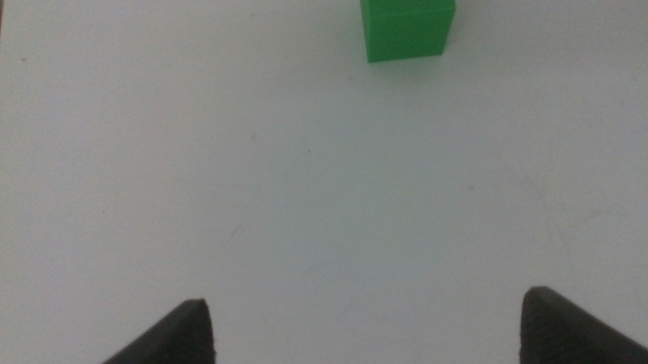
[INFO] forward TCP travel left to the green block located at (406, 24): 22 cm
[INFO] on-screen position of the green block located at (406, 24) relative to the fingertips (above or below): above
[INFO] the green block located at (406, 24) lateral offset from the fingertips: right 3 cm
